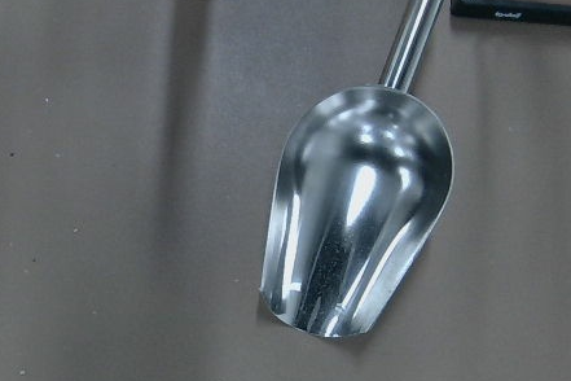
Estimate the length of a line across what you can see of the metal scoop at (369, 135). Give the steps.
True size ≈ 8.9 cm
Edge pixels: (311, 109), (452, 174)
Apparent size = √((452 - 311)² + (174 - 109)²) = 155 px
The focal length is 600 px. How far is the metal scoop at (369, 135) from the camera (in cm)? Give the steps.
Distance = focal length × true size / apparent size = 600 × 8.9 / 155 = 34.5 cm
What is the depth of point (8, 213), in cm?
39.5
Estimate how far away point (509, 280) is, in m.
0.37
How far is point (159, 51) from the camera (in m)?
0.40
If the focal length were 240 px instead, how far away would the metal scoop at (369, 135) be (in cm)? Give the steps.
Distance = focal length × true size / apparent size = 240 × 8.9 / 155 = 13.8 cm
